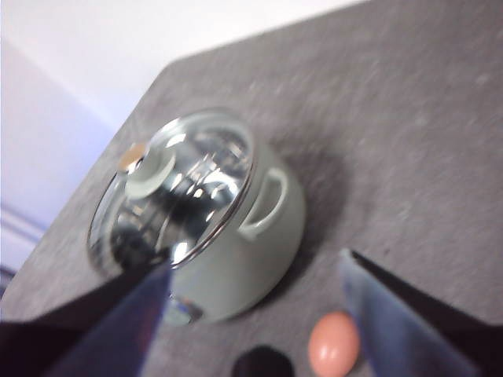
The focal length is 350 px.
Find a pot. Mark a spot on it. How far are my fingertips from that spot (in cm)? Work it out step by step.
Where the fingertips would meet: at (257, 255), depth ≈ 13.4 cm
Pot: at (235, 236), depth ≈ 33.0 cm
Ahead = object depth − fingertip depth = 33.0 − 13.4 = 19.6 cm
Right of the fingertips ≈ -2.1 cm
Down from the fingertips ≈ 2.0 cm
Distance = √(ahead² + right² + down²) = √(19.6² + (-2.1)² + 2.0²) = 19.8 cm
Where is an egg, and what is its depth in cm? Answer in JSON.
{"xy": [334, 344], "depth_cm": 31.9}
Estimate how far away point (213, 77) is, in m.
0.84
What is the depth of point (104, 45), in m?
1.06
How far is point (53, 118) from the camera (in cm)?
115.9
